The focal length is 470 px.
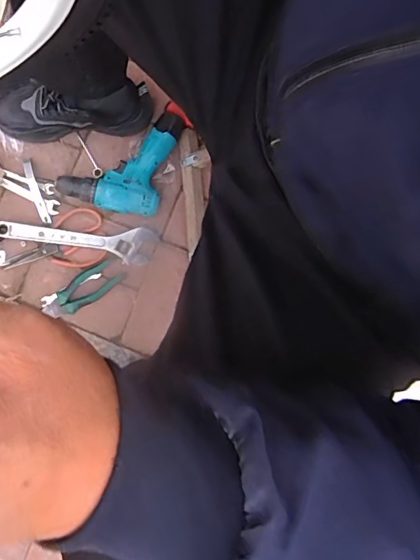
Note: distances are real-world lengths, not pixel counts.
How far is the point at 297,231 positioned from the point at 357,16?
0.190m

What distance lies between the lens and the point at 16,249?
79.1 centimetres

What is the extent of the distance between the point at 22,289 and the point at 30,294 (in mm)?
17

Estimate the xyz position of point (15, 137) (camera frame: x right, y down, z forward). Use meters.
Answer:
(-0.356, -0.261, 0.778)

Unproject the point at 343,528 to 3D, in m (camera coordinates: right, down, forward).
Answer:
(0.048, 0.095, 0.212)

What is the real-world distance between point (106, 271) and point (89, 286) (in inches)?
1.60

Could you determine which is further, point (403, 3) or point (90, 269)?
point (90, 269)

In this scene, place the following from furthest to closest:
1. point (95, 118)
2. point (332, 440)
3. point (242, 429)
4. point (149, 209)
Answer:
point (149, 209), point (95, 118), point (332, 440), point (242, 429)

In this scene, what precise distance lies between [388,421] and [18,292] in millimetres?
651

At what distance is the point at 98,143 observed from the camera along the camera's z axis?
0.822m

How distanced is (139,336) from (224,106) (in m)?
0.486

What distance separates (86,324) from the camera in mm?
823

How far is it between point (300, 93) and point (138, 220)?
615mm

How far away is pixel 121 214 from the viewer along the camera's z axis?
2.715 feet

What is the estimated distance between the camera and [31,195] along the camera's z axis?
791 millimetres

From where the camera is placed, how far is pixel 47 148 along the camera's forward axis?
804mm

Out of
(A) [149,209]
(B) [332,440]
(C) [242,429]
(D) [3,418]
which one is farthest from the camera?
(A) [149,209]

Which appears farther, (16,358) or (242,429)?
(242,429)

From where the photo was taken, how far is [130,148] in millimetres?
828

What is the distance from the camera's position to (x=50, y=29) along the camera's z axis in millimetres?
304

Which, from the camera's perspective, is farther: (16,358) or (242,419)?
(242,419)

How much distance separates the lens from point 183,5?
1.382 feet

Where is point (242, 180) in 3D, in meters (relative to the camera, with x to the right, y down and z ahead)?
(0.027, -0.096, 0.445)
